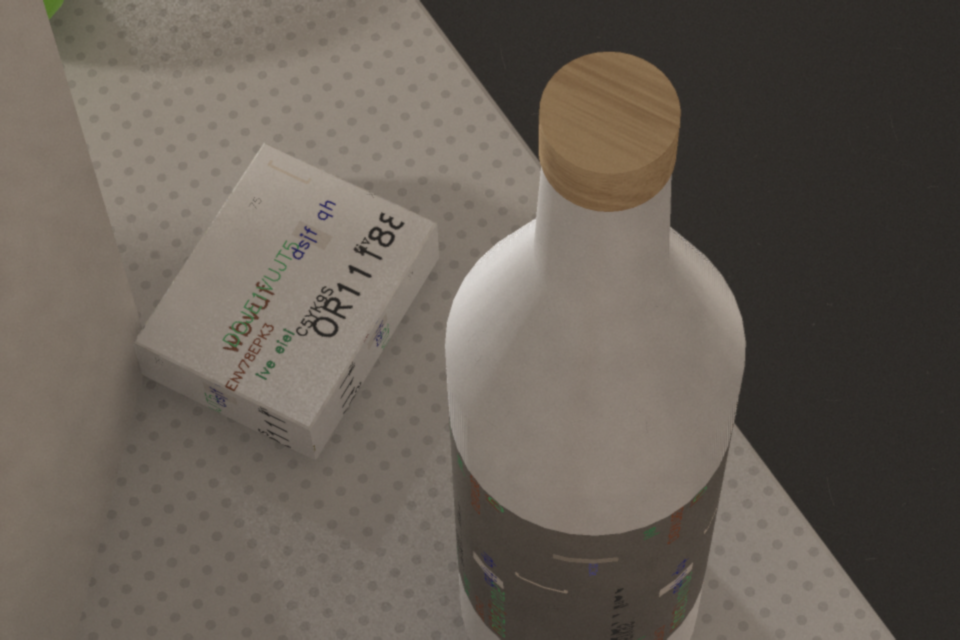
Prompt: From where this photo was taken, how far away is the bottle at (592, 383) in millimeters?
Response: 610

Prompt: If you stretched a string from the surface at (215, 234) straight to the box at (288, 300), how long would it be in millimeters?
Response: 35

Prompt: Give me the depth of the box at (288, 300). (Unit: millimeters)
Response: 833

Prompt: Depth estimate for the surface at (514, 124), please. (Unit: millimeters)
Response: 1752

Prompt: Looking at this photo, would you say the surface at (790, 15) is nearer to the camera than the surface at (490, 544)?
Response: Nope

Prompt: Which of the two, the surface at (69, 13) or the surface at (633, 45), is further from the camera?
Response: surface at (633, 45)

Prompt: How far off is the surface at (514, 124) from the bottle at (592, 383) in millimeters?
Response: 1151

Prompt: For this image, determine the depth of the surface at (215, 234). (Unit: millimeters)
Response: 844

